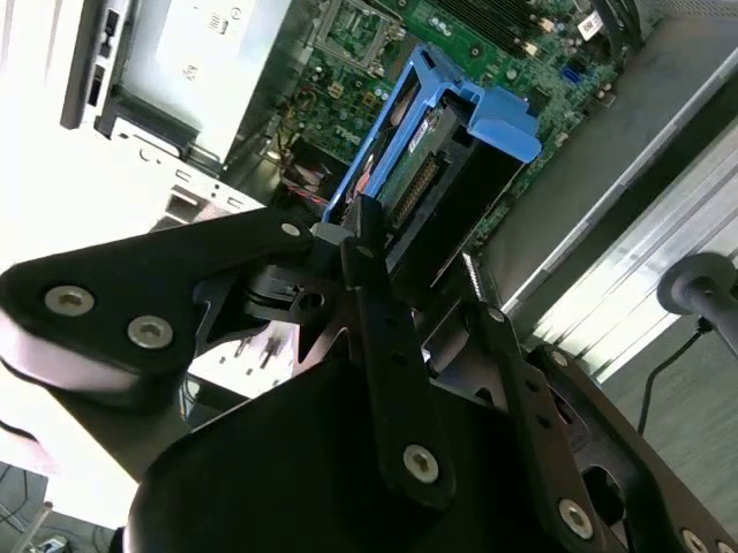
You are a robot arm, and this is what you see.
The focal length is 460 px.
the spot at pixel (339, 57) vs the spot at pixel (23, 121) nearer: spot at pixel (339, 57)
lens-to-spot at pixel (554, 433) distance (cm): 8.4
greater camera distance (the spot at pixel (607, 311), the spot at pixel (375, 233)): spot at pixel (607, 311)
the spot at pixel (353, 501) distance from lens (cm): 6.3
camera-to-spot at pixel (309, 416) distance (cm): 7.2
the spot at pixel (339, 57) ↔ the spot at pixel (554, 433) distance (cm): 39.1
